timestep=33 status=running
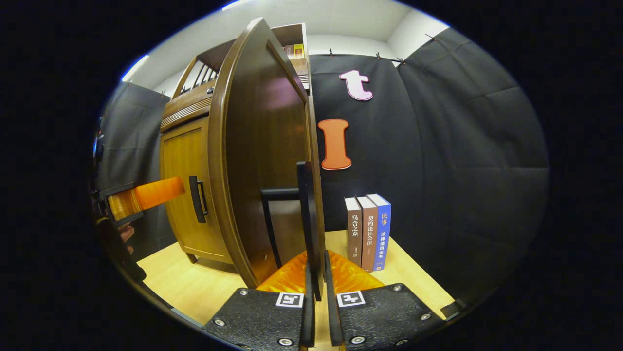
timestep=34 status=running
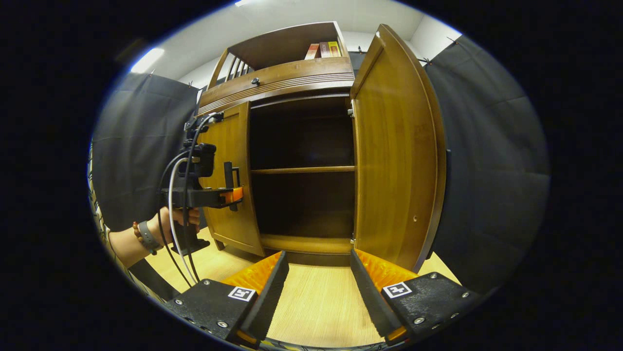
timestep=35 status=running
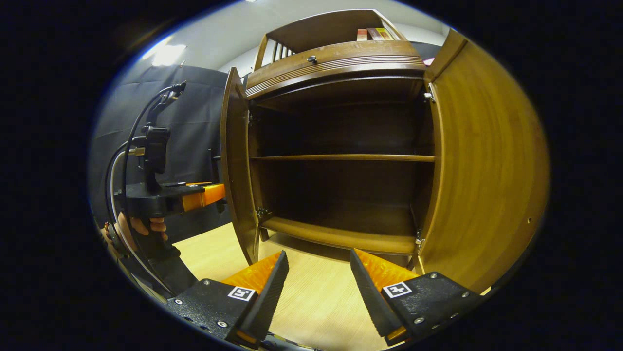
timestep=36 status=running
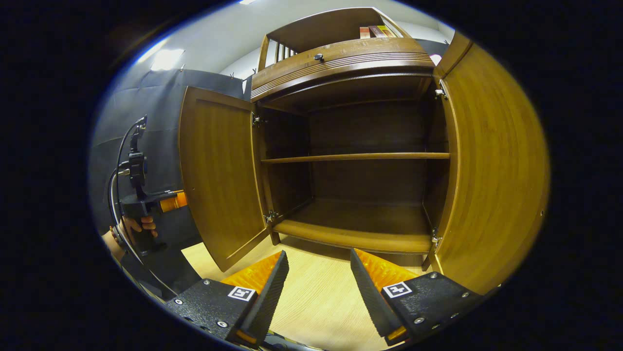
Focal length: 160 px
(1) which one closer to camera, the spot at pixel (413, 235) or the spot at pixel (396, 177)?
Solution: the spot at pixel (413, 235)
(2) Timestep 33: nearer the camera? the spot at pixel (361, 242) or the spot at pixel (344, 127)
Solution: the spot at pixel (361, 242)
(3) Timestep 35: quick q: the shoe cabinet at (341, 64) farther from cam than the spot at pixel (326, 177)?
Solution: no
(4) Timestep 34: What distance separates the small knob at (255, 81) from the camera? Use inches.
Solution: 14.4 in
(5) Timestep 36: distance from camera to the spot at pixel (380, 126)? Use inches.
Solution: 22.6 in
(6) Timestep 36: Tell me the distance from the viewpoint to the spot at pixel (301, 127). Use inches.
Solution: 27.9 in
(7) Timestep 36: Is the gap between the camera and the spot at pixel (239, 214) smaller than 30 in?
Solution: yes
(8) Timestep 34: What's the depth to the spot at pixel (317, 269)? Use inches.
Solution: 18.0 in
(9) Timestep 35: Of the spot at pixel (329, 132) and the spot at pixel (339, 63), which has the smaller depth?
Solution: the spot at pixel (339, 63)
